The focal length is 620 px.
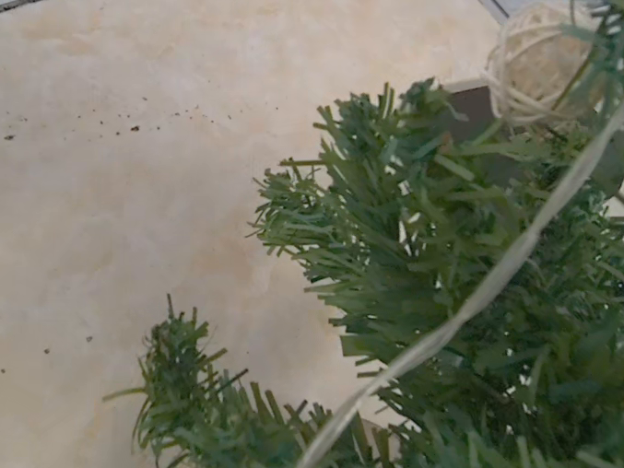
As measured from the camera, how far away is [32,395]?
295mm

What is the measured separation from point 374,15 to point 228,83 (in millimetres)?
173

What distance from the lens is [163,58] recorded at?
41.9 cm

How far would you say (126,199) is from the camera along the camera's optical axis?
36.1cm

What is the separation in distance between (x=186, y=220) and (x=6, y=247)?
10.7cm

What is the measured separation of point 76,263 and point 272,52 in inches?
8.83

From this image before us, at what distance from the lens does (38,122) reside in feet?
1.16

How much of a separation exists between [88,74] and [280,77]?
0.476 ft

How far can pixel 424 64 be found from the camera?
54.6 cm

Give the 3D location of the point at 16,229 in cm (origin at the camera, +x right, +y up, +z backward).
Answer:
(-16.5, 0.1, -32.2)

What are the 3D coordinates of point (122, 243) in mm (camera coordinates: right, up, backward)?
(-112, -6, -349)

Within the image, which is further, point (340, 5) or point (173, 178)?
point (340, 5)

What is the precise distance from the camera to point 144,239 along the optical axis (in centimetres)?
35.6

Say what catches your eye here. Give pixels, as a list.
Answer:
- wire (484, 286)
- cream ball (536, 67)

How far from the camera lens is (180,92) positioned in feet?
1.35

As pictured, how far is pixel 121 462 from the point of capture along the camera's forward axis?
0.995 ft
